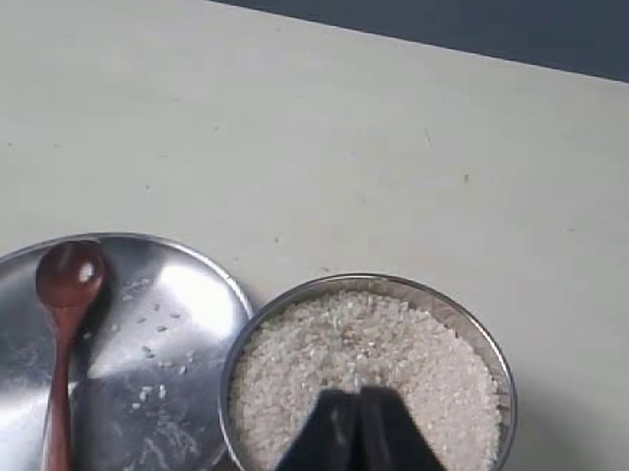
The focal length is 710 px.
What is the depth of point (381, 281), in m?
0.381
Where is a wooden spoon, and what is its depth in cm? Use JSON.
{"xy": [71, 268], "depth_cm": 43.8}
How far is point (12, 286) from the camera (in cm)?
43.3
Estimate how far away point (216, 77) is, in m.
0.614
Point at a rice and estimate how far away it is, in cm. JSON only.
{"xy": [347, 340], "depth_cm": 36.6}
